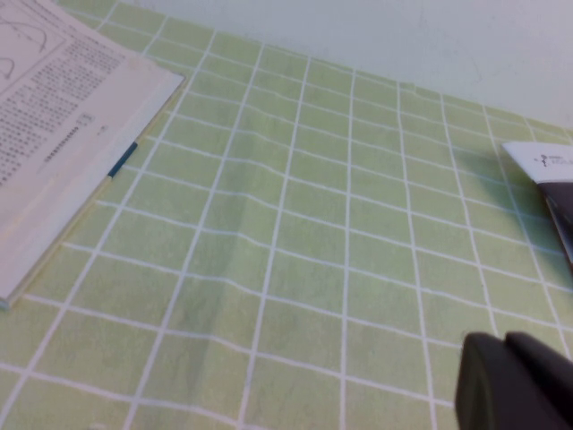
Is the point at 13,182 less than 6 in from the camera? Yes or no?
No
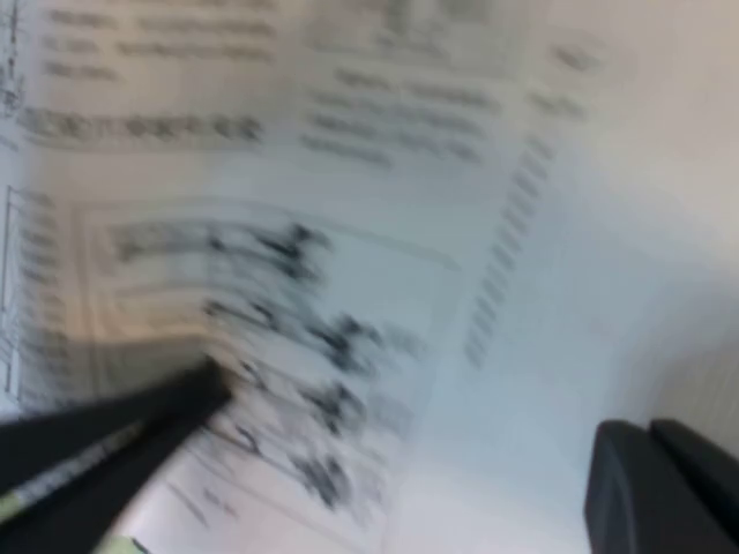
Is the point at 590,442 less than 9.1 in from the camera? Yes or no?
Yes
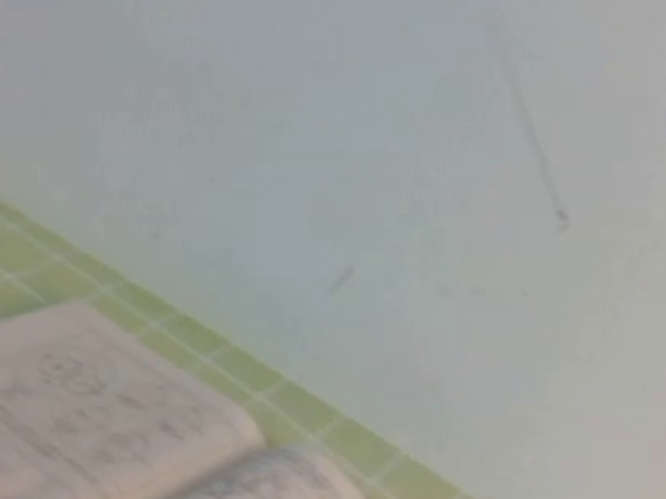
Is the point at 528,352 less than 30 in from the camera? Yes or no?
Yes
